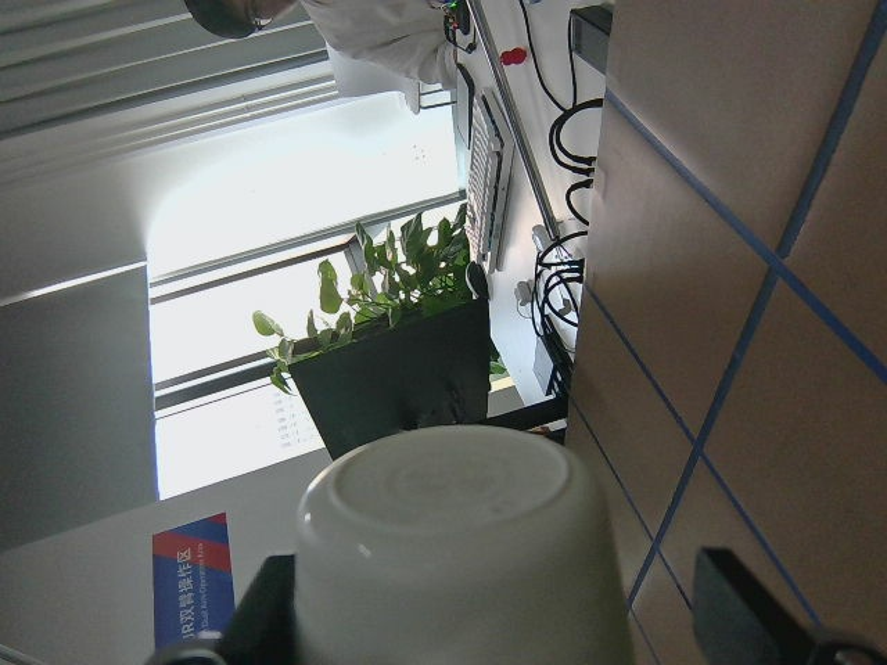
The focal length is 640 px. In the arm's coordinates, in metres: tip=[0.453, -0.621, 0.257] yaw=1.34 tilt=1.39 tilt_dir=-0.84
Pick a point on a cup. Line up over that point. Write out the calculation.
Cup: pixel (453, 543)
Going straight down, the gripper lands: right of the picture
Offset right in the picture ~ 0.001 m
Offset up in the picture ~ 0.048 m
Picture right, in the arm's axes = (cos(yaw), sin(yaw)) = (cos(1.34), sin(1.34)) = (0.229, 0.973)
Picture up, in the arm's axes = (-sin(yaw), cos(yaw)) = (-0.973, 0.229)
Move = offset right * picture right + offset up * picture up = 0.001 * (0.229, 0.973) + 0.048 * (-0.973, 0.229) = (-0.046, 0.012) m
New position = tip + move = (0.453, -0.621) + (-0.046, 0.012) = (0.407, -0.609) m
Distance to move = sqrt((-0.046)**2 + 0.012**2) = 0.048 m
Already lined up (within 0.02 m)? 0.048 >= 0.02, so no
